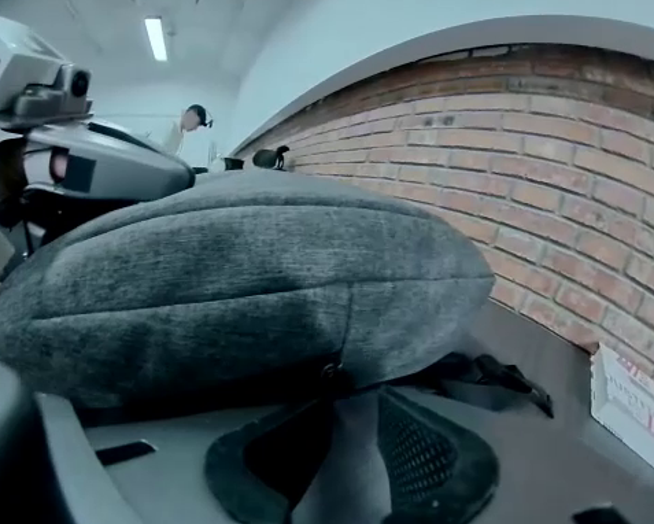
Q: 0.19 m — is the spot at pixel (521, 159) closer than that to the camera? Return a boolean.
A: False
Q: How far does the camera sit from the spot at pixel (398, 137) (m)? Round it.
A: Approximately 0.65 m.
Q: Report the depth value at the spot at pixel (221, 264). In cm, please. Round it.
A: Around 9 cm.
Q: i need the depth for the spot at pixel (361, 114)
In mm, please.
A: I'd say 808 mm.
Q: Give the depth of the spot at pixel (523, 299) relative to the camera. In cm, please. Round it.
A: Roughly 34 cm from the viewpoint.
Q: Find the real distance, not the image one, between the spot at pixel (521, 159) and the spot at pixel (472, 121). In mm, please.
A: roughly 178 mm
